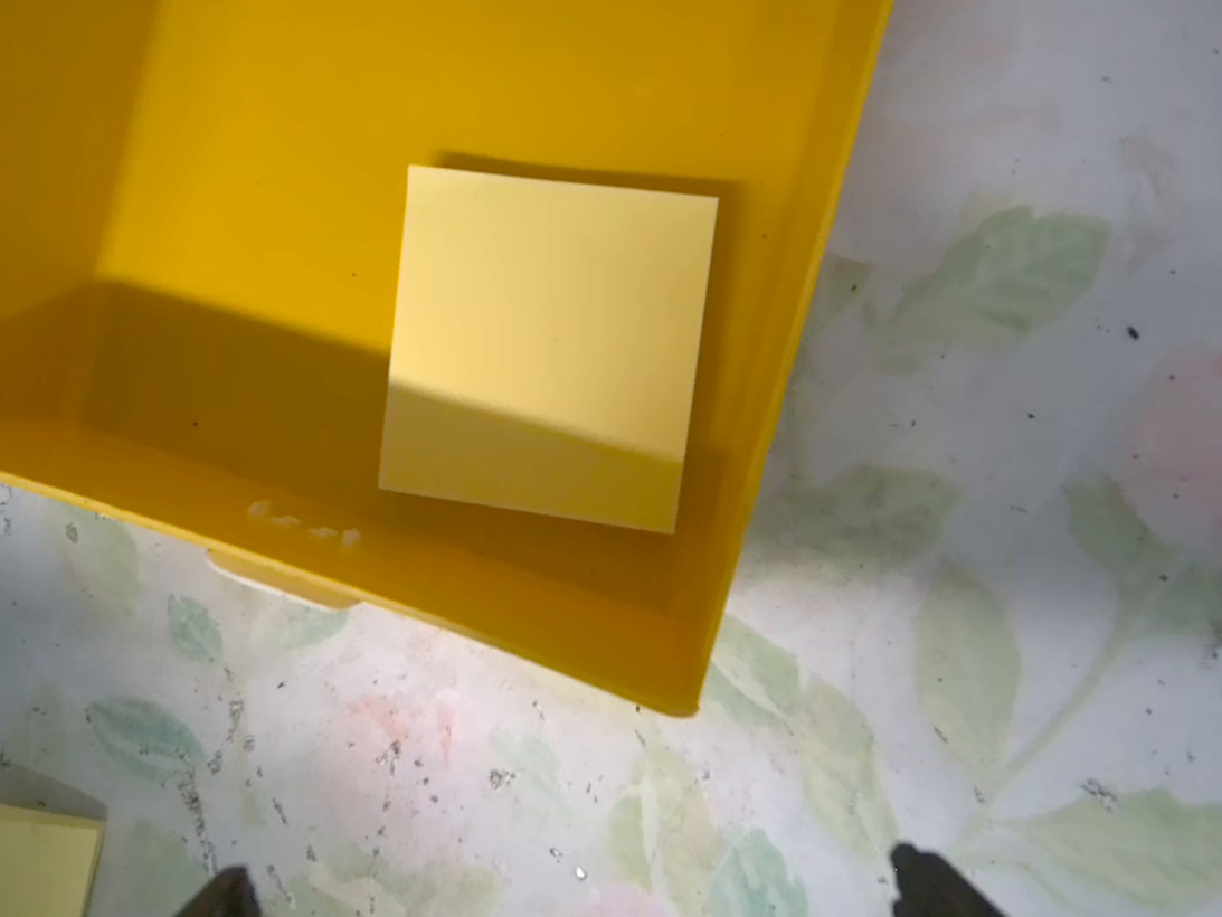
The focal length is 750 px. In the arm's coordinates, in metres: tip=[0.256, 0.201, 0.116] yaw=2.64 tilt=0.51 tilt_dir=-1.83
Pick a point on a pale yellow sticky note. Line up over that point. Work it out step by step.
Pale yellow sticky note: at (552, 275)
Where the gripper would land: (634, 682)
Error right in the picture ≈ -0.020 m
Error up in the picture ≈ 0.096 m
Picture right, in the arm's axes = (cos(yaw), sin(yaw)) = (cos(2.64), sin(2.64)) = (-0.877, 0.481)
Picture up, in the arm's axes = (-sin(yaw), cos(yaw)) = (-0.481, -0.877)
Move = error right · picture right + error up · picture up = -0.020 · (-0.877, 0.481) + 0.096 · (-0.481, -0.877) = (-0.029, -0.094) m
Goal = tip + move = (0.256, 0.201) + (-0.029, -0.094) = (0.227, 0.107) m
Length of the move = √((-0.029)² + (-0.094)²) = 0.098 m
Lined up to begin with (within 0.02 m)? 0.098 ≥ 0.02, so no
